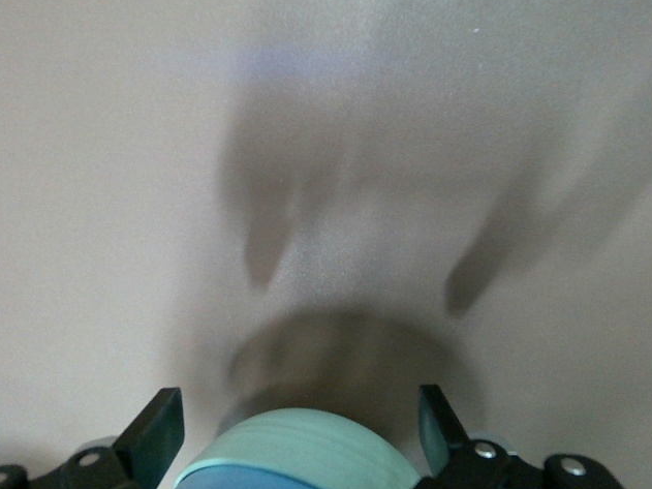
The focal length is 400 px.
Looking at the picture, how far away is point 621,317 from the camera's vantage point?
0.539 feet

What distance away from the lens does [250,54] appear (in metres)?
0.146

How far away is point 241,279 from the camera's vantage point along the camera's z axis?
18.8cm

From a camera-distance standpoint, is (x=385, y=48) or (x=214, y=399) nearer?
(x=385, y=48)

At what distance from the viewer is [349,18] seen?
13.6 centimetres

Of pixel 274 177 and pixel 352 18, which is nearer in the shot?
pixel 352 18

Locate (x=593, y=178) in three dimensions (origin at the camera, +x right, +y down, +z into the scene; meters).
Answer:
(0.098, -0.024, 0.144)

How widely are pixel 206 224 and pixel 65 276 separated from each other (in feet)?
0.289

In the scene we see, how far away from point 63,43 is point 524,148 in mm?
180

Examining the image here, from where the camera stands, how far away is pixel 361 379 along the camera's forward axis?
20.1cm

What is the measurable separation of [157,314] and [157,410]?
0.084 metres

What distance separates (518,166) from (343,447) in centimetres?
13.5

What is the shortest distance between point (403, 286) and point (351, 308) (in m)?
0.026

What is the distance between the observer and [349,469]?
0.520ft

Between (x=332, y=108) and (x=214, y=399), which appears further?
(x=214, y=399)

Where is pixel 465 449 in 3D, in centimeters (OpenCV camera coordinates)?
(3.7, 5.5, 10.6)

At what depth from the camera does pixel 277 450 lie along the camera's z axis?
6.34 inches

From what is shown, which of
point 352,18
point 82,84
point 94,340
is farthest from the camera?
point 94,340

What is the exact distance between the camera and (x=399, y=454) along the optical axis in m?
0.191

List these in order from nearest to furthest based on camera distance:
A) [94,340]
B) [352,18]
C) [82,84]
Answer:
1. [352,18]
2. [82,84]
3. [94,340]

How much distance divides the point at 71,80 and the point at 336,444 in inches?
7.35

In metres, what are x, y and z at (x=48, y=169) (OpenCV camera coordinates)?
(-0.126, -0.034, 0.180)

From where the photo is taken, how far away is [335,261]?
176 millimetres
